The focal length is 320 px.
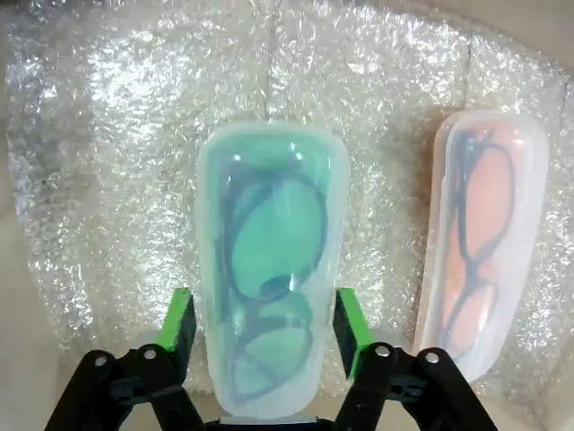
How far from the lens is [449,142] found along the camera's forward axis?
124 mm

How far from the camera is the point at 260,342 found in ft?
0.449

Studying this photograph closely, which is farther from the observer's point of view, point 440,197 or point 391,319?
point 391,319

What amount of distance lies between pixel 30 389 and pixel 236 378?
12.1 centimetres

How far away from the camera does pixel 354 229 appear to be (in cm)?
16.0

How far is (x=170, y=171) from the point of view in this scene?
0.143 m

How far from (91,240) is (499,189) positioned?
0.686 ft

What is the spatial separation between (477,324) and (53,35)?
0.855ft

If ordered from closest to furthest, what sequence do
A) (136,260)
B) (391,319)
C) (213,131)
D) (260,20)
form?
(260,20) → (213,131) → (136,260) → (391,319)

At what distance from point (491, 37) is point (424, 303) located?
0.143m

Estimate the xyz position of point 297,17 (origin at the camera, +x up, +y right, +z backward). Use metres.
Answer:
(0.084, 0.004, -0.116)

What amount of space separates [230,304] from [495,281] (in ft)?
0.458

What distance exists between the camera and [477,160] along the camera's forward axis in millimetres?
126

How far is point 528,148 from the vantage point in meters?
0.131

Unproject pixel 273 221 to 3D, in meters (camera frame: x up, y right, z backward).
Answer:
(0.000, -0.005, -0.126)

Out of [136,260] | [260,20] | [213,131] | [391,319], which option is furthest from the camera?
[391,319]

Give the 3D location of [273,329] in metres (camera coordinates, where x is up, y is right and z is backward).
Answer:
(-0.047, -0.006, -0.136)

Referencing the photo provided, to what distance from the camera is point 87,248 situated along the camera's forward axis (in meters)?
0.154

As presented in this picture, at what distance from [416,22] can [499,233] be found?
10.9 centimetres

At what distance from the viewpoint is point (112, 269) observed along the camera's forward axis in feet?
0.526

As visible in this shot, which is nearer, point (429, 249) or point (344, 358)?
point (344, 358)

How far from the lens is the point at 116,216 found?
0.149 m

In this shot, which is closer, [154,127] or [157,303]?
[154,127]
